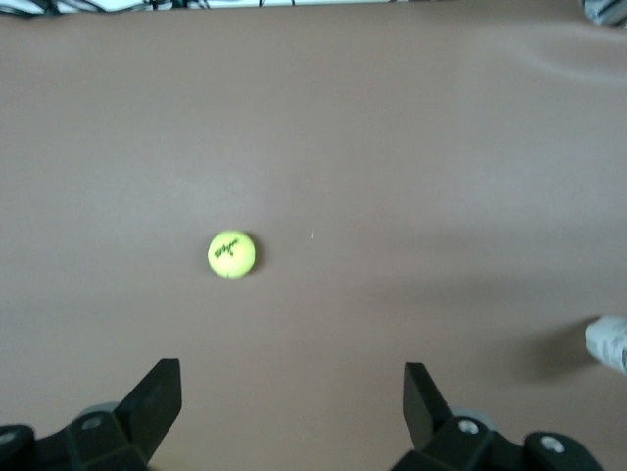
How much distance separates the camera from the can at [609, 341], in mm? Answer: 545 millimeters
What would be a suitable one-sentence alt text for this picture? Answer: A tennis ball sits on a plain surface in front of an open black robot gripper.
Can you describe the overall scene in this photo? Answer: A yellow-green ball rests on a plain, brownish-grey surface, with two black gripper fingers reaching in from the bottom. A whitish object with dark markings is partly visible at the right edge, and another pale object is cut off at the top right corner. Dark cables run along the top left edge.
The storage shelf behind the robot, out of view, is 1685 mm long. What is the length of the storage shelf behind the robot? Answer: 1685 mm
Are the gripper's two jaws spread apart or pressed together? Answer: Spread apart
